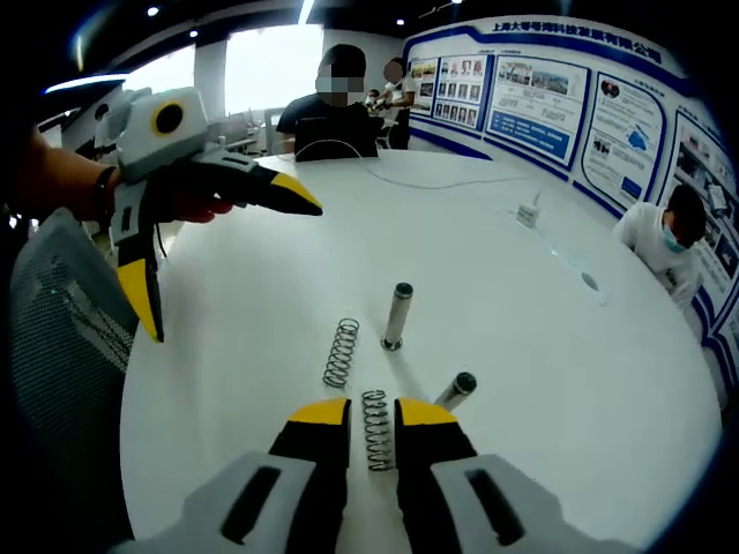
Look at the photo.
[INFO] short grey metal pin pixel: (456, 389)
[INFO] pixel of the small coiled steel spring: (374, 429)
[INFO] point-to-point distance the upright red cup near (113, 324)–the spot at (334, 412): upright red cup not found
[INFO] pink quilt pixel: can't see any pink quilt
